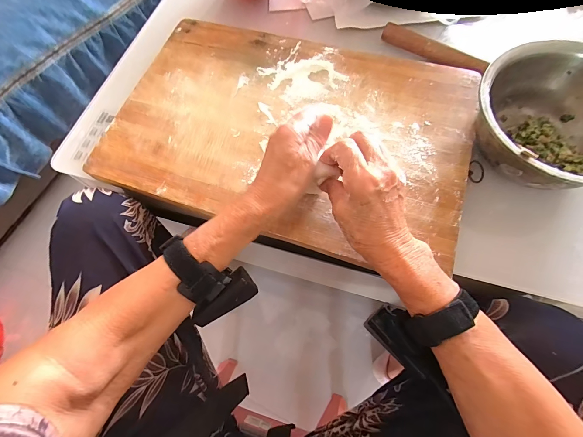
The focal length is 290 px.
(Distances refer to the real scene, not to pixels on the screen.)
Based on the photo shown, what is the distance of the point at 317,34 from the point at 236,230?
0.40 metres

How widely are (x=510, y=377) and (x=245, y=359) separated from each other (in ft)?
1.93

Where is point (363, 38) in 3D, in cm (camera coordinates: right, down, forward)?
(11.6, -29.3, 46.2)

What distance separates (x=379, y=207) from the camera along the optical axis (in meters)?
0.25

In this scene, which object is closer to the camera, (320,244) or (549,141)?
(320,244)

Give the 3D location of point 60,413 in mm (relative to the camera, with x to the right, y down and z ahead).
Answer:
(-158, 133, 195)

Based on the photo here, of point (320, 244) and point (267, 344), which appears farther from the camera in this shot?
point (267, 344)

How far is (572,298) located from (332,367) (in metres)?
0.50

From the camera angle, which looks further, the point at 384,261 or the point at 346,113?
the point at 346,113

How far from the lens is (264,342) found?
0.69 metres

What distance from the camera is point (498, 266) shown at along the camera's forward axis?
36.9 centimetres

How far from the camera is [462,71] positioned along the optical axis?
1.297ft

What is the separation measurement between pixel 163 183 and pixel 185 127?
8.8 cm

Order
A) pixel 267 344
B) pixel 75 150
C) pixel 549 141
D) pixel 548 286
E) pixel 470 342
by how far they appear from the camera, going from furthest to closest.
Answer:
pixel 267 344 → pixel 75 150 → pixel 549 141 → pixel 548 286 → pixel 470 342

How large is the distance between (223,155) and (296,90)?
141 mm

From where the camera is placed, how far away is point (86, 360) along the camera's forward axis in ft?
0.69

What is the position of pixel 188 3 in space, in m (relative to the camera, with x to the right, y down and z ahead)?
(-0.191, -0.398, 0.528)

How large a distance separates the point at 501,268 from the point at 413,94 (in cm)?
25.5

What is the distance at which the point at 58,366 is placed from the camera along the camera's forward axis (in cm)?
19.8

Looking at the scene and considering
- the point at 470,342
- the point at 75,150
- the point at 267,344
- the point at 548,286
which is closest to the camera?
the point at 470,342

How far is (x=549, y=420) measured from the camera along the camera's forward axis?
198 millimetres

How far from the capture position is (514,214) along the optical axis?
0.39m

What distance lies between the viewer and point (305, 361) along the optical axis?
0.68 m
